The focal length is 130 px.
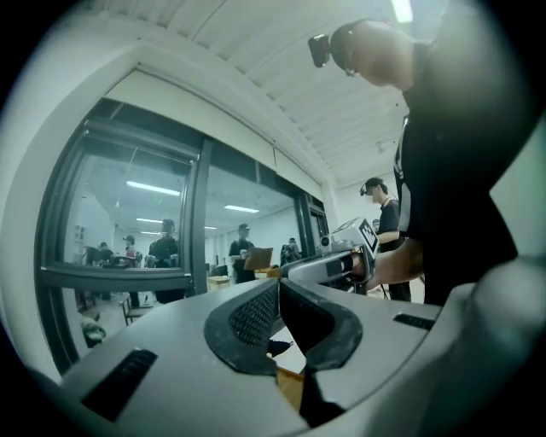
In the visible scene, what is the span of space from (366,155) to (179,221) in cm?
329.3

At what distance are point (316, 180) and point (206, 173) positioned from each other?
2384 millimetres

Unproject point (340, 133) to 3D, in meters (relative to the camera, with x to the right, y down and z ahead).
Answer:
(1.076, -1.379, 1.766)

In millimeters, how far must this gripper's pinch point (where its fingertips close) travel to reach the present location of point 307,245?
1927

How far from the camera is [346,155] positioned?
2.315 meters

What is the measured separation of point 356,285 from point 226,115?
4.988 feet

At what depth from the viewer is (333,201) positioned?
264.0 cm

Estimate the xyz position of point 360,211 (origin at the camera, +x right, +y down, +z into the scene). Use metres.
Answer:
(2.140, -0.141, 2.894)

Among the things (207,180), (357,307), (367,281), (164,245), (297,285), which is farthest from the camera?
(207,180)

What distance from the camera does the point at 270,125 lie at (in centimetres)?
130.1

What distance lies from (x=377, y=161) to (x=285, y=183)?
2.478m

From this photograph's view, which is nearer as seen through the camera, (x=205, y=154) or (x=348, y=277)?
(x=348, y=277)

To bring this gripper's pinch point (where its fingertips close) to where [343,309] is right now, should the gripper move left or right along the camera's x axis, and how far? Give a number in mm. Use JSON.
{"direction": "right", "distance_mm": 29}

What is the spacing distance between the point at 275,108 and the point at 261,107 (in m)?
0.250

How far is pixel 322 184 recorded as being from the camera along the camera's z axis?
2.807m

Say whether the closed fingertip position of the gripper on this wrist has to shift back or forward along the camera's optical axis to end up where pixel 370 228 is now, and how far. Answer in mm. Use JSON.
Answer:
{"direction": "forward", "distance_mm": 114}

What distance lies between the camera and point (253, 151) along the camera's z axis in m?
1.210

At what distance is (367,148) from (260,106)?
7.172ft

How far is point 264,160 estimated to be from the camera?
52.22 inches

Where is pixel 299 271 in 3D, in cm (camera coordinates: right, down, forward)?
(2.8, 6.7, 14.8)

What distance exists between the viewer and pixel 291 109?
1372mm

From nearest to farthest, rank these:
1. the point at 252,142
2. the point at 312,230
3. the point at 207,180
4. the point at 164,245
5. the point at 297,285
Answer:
1. the point at 297,285
2. the point at 164,245
3. the point at 207,180
4. the point at 252,142
5. the point at 312,230

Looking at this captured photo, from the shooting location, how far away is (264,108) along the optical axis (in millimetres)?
1178

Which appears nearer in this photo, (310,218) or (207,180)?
(207,180)

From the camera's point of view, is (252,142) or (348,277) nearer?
(348,277)

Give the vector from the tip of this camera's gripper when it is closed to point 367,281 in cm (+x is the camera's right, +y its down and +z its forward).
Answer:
(14.9, 5.8, 6.9)

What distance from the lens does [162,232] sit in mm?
595
